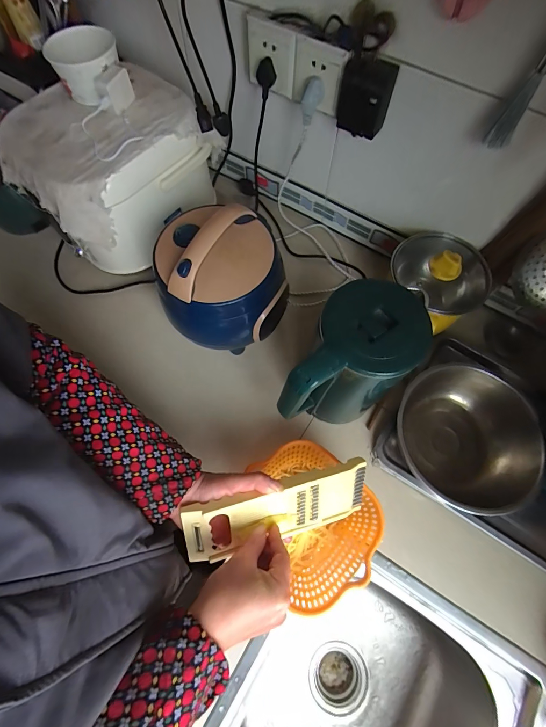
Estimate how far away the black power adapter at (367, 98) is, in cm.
46.7
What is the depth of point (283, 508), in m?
0.41
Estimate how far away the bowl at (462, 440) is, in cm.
51.4
